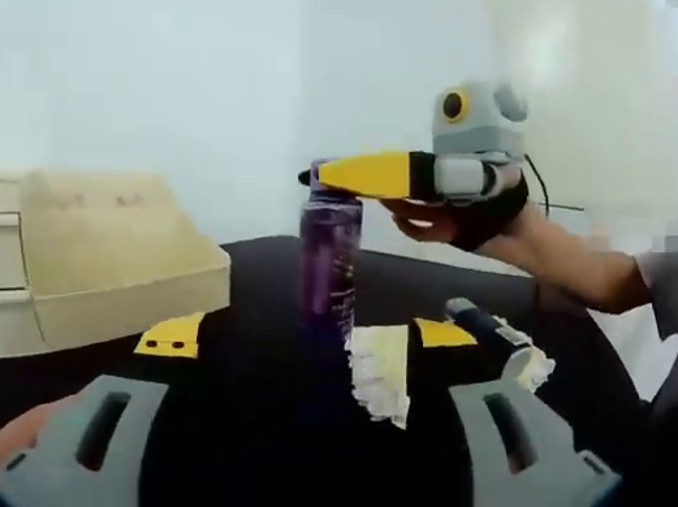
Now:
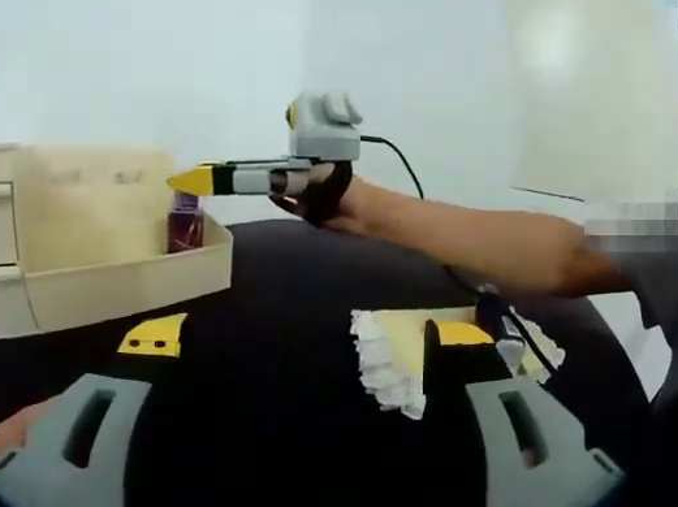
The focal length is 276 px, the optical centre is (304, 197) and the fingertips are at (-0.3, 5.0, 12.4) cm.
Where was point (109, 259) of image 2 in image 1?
[114, 281]
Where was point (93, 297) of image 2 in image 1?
[99, 316]
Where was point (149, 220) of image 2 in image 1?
[149, 241]
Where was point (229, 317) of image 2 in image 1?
[229, 334]
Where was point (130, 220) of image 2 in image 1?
[132, 242]
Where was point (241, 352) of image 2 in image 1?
[240, 367]
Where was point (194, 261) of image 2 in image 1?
[194, 281]
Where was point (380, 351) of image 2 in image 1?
[372, 366]
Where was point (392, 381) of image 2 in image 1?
[383, 394]
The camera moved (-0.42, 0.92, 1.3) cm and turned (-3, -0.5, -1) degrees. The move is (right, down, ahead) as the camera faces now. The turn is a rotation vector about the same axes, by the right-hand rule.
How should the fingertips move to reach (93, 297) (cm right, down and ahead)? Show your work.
Match in image 1: (99, 316)
Lens distortion: too large to triangulate
Depth by eye ~ 16.3 cm
Right of the camera ~ -17.1 cm
Down from the camera ~ 8.1 cm
Offset = (right, down, depth) - fingertips = (-17.1, 8.1, 16.3) - (-0.3, 5.0, 12.4) = (-16.8, 3.1, 3.9) cm
Is that point where the fingertips would close? no
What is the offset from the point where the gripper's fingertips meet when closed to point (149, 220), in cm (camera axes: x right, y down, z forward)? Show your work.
Match in image 1: (149, 241)
Lens distortion: too large to triangulate
Depth by eye ~ 26.4 cm
Right of the camera ~ -16.9 cm
Down from the camera ~ 2.5 cm
Offset = (right, down, depth) - fingertips = (-16.9, 2.5, 26.4) - (-0.3, 5.0, 12.4) = (-16.6, -2.5, 14.0) cm
Is that point where the fingertips would close? no
